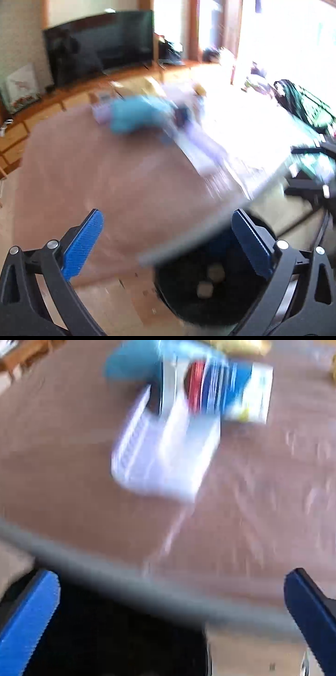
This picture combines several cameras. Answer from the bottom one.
- farther one between the blue-and-white packaging located at (224,389) and the surface at (306,412): the surface at (306,412)
- the surface at (256,560)-to-plastic-covered brown table located at (327,481) depth gap: 3.0 cm
- point-to-point distance the plastic-covered brown table located at (327,481)–the blue-and-white packaging located at (224,389): 11.5 cm
- camera-to-surface at (247,451) distance: 24.3 cm
- the surface at (52,342) distance from viewpoint: 166.6 cm
- the surface at (132,350) or the surface at (175,602) in front: the surface at (175,602)
- depth reading for the surface at (221,602): 15.3 cm
- the surface at (132,350) distance from the surface at (175,602): 26.3 cm
